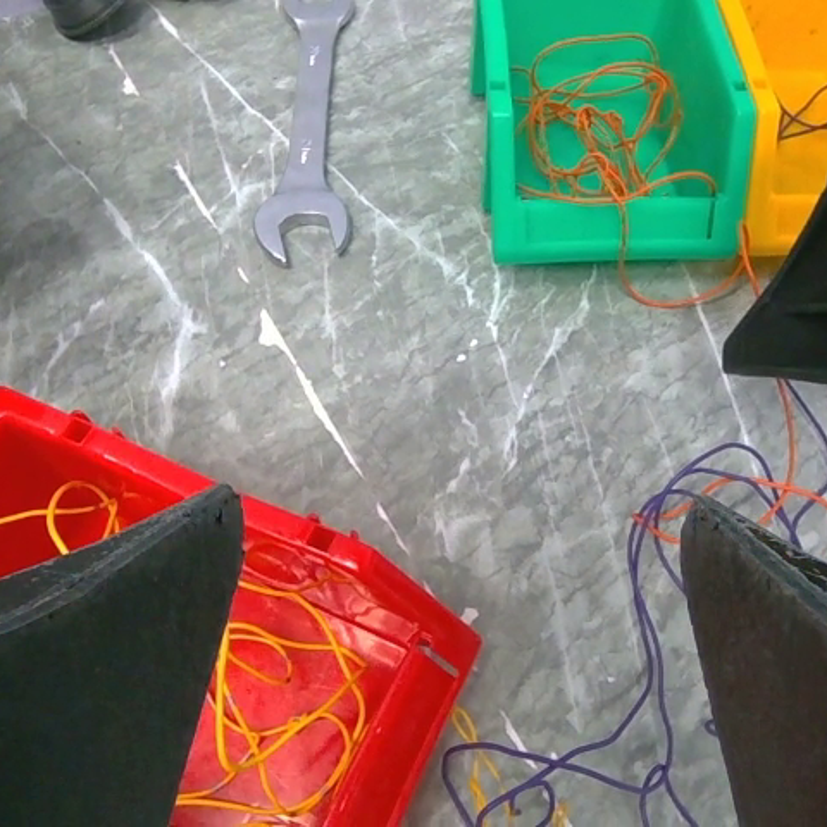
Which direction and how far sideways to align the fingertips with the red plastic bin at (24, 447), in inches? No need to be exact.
Left by 6 inches.
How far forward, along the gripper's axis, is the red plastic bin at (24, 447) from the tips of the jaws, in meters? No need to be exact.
~0.07 meters.
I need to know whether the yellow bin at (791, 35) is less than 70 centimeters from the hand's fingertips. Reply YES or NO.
YES.
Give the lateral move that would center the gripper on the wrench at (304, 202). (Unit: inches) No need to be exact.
Left by 4 inches.
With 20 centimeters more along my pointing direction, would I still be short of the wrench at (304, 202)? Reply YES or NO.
YES.
